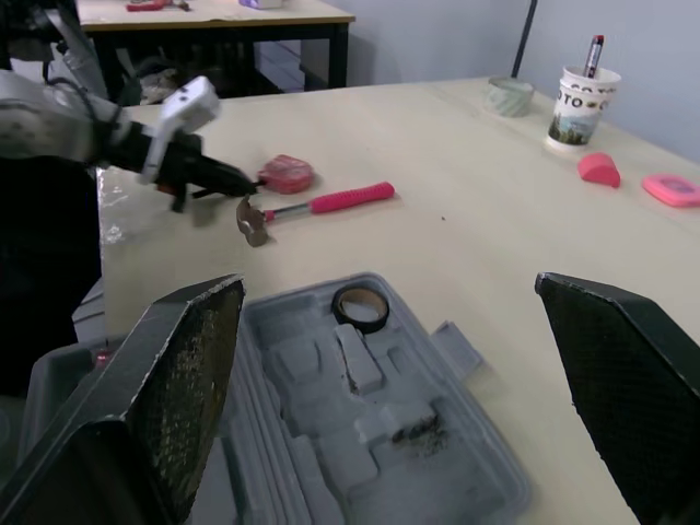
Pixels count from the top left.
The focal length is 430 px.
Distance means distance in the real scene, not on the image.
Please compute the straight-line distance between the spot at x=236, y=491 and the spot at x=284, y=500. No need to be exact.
It's about 3 centimetres.

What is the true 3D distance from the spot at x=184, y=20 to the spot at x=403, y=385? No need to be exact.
roughly 121 centimetres

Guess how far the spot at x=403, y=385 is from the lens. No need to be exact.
The depth is 28 centimetres.

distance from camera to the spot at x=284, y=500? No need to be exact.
Estimated at 22 centimetres.

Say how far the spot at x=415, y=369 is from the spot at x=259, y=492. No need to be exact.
That's roughly 12 centimetres.

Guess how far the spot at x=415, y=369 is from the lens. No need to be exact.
Maybe 29 centimetres.

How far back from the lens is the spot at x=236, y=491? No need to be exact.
The camera is 22 centimetres from the spot at x=236, y=491.

